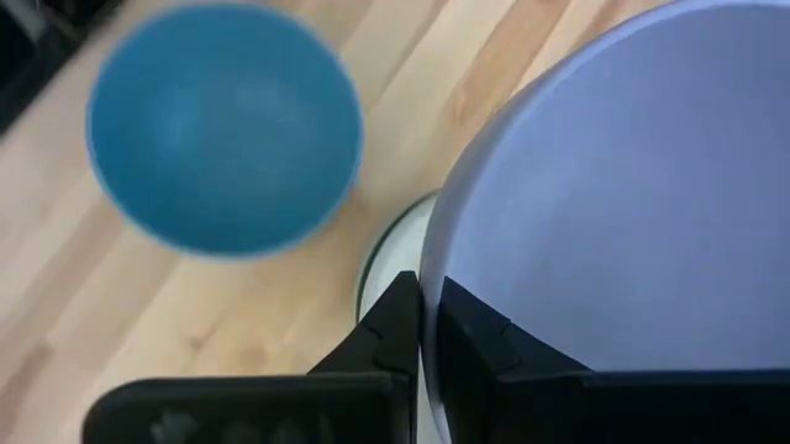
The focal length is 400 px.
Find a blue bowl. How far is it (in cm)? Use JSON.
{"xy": [226, 121], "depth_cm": 27.9}
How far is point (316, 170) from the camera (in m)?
0.277
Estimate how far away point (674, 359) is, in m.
0.140
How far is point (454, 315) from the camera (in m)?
0.081
